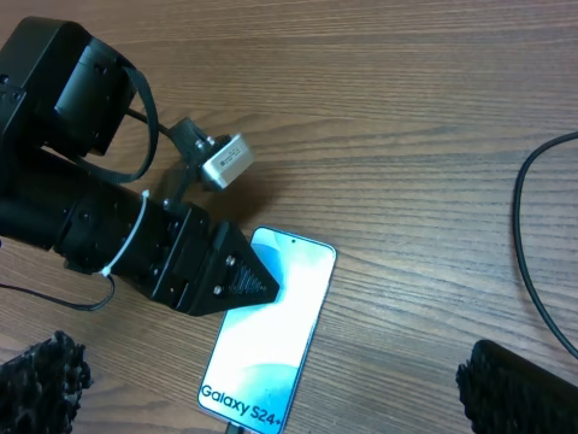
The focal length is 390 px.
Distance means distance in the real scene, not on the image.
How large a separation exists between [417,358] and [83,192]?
0.835ft

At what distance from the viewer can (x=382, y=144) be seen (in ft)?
1.132

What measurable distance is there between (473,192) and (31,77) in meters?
0.305

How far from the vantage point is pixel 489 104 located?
0.325 m

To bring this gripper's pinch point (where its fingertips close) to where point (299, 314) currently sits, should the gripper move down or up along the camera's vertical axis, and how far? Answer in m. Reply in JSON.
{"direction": "down", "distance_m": 0.044}

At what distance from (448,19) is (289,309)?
296 millimetres

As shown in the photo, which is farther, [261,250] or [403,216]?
[261,250]

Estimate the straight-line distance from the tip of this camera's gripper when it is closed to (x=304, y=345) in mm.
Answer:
224

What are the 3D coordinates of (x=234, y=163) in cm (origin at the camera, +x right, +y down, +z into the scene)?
(-4.0, -3.9, 28.2)

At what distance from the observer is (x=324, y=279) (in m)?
0.318

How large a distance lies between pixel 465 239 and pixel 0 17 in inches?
28.85

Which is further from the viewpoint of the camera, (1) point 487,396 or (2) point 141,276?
(2) point 141,276

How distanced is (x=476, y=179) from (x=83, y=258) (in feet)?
0.951

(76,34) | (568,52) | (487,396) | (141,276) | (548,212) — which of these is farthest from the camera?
(568,52)

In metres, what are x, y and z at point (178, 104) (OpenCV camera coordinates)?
(-0.123, -0.125, 0.430)

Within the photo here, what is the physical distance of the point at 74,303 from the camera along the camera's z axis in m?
0.401

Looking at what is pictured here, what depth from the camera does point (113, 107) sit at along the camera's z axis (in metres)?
0.230

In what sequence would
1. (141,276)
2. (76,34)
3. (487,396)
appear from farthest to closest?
(141,276)
(76,34)
(487,396)

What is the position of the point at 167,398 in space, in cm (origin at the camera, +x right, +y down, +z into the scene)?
(-10.7, 16.0, 34.2)

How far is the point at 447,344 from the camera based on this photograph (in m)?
0.288

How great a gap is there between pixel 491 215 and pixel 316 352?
0.571ft

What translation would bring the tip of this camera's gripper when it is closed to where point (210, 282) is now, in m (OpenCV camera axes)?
(-0.049, 0.008, 0.159)

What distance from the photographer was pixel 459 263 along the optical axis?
11.81 inches

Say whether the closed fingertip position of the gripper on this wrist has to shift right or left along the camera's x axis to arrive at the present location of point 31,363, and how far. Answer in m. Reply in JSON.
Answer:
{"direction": "left", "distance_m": 0.049}

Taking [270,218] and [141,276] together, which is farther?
[270,218]

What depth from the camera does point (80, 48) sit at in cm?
21.1

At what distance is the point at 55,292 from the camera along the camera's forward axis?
1.352ft
